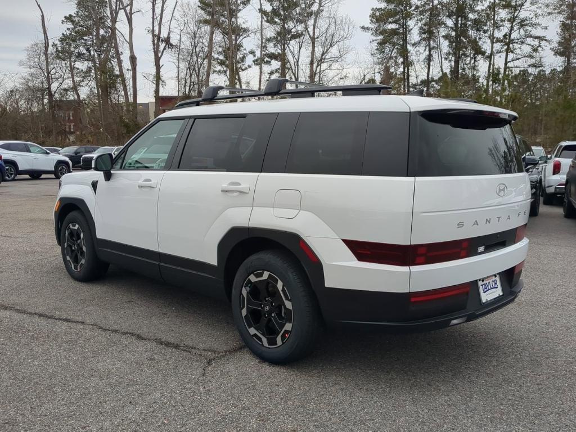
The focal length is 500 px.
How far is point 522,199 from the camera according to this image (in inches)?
142

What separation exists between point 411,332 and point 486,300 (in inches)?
25.2

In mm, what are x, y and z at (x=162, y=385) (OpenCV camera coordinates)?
(-802, 1083, 3197)

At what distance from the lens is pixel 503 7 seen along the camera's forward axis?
35.5 meters

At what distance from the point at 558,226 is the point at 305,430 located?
9.19 meters

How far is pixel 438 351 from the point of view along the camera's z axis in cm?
379

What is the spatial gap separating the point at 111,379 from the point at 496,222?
2725 mm

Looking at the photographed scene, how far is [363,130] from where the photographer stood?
3146 millimetres

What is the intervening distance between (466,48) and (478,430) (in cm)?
3959

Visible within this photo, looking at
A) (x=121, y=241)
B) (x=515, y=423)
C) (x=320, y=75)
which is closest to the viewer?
(x=515, y=423)

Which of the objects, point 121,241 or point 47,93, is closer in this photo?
point 121,241

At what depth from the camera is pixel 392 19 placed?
38.2 meters

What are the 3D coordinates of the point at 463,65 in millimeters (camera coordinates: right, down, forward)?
(13494, -11588, 38438)

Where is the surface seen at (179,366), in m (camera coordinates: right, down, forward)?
(-0.75, 1.05, 3.47)

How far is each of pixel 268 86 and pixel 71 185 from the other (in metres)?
2.84

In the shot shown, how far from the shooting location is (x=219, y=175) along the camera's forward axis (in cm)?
382

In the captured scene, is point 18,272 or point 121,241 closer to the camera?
point 121,241

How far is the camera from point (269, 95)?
3.97 m

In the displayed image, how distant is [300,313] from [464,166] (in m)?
1.41

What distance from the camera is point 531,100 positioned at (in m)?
25.9

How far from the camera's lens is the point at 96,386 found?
10.4 feet

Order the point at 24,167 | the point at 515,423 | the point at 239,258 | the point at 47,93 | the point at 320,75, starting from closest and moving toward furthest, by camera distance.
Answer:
the point at 515,423, the point at 239,258, the point at 24,167, the point at 320,75, the point at 47,93

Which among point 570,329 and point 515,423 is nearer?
point 515,423
